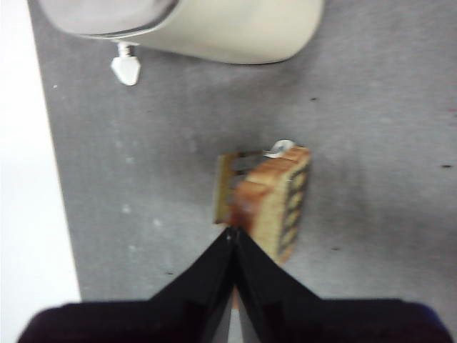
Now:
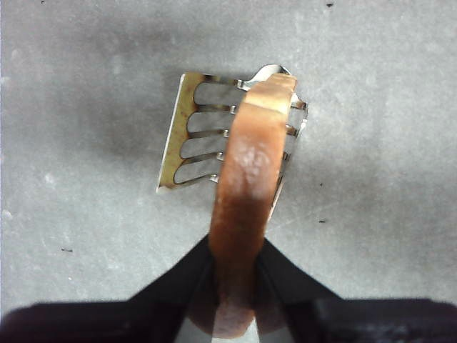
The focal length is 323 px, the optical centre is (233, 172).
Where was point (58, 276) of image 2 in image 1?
hidden
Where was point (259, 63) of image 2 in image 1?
[275, 138]
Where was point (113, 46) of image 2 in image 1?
[190, 135]
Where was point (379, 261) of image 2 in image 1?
[380, 279]
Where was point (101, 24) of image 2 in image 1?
[182, 123]
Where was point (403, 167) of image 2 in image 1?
[383, 205]
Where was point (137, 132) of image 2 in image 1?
[206, 189]
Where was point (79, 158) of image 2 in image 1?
[174, 208]
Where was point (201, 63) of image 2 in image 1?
[241, 141]
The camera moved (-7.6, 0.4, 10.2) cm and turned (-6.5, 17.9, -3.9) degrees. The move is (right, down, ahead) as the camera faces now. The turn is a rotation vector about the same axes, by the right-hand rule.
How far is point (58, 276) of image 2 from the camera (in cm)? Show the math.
Same point in image 1: hidden, so can't triangulate
Estimated depth ≈ 36.2 cm
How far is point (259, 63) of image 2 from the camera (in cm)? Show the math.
Same point in image 1: (275, 138)
Lens distortion: small
With the camera's turn undone = (275, 138) rotated by (6.5, -17.9, 3.9) degrees = (177, 99)
Shift in x = 177 − 259 = -82 px
Pixels from centre = 177 − 233 = -56 px
Depth = (focal length × move right − pixels from centre × move ahead) / shift = (323 × (-7.6) − (-56) × 10.2) / (-82) = (-2454.8 − (-571.2)) / (-82) = -1883.6 / (-82) = 23.0 cm
